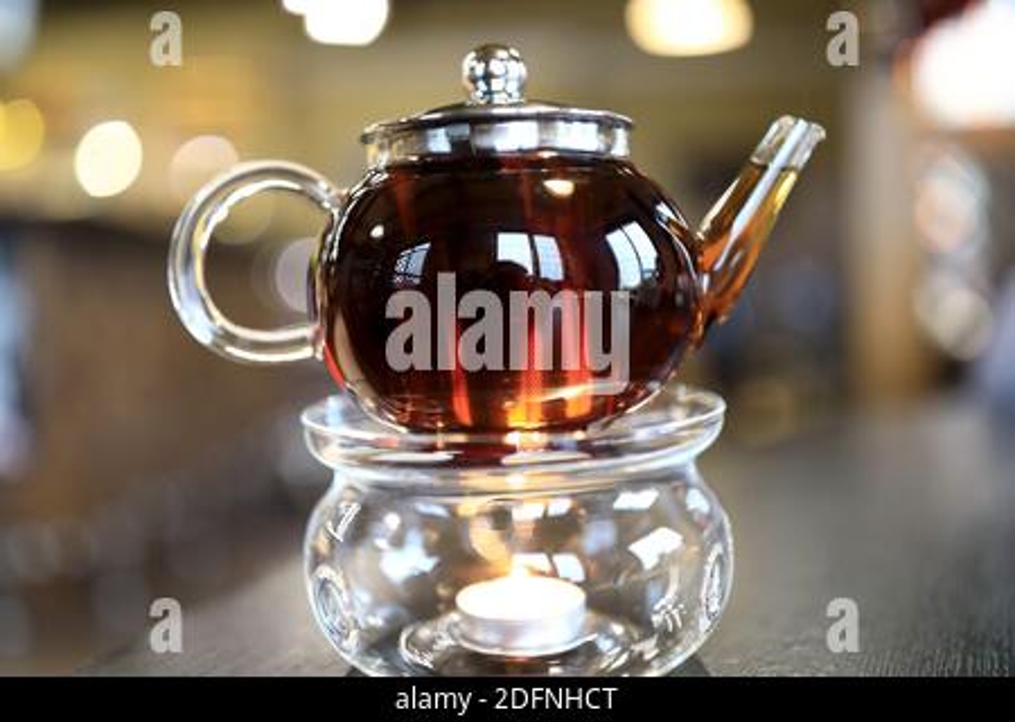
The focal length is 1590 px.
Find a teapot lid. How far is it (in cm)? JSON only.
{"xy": [497, 120], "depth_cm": 46.9}
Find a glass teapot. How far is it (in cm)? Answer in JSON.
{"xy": [499, 262], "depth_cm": 46.2}
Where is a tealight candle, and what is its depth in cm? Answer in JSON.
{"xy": [522, 617], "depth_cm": 49.6}
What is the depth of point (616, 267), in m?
0.473
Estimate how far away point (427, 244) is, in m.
0.466
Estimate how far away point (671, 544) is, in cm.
50.2
